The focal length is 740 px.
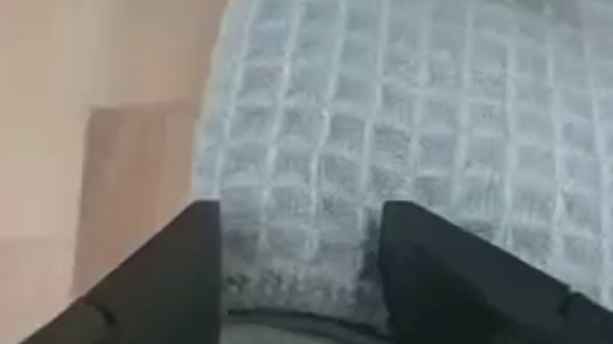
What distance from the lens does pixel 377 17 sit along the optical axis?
13.2 centimetres

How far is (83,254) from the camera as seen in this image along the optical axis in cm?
12.0

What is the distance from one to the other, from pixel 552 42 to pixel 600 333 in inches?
3.22

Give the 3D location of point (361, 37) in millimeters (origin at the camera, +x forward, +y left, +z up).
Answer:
(129, -9, 23)

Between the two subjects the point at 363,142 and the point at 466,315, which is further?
the point at 363,142

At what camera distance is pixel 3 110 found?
5.24 inches

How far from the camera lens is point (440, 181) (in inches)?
4.70

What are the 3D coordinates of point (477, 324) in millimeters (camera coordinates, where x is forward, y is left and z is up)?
(78, -17, -15)

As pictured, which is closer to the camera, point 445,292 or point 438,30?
point 445,292

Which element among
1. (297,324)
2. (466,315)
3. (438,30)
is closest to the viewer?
(466,315)

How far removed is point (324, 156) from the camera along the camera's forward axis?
0.379 feet

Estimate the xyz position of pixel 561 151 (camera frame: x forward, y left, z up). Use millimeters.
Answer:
(128, -42, 4)

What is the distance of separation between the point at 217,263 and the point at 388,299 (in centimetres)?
2.7

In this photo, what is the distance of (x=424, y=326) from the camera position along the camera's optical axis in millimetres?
92

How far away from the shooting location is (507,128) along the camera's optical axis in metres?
0.128

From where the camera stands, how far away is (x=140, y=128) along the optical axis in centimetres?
13.4

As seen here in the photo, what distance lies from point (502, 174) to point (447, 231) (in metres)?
0.031

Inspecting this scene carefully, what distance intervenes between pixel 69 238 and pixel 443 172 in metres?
0.062

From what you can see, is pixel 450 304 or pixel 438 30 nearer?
pixel 450 304

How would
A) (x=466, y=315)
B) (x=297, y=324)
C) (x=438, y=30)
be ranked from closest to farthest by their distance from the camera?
(x=466, y=315) → (x=297, y=324) → (x=438, y=30)

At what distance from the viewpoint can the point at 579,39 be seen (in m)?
0.141

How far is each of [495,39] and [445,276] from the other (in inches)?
2.61
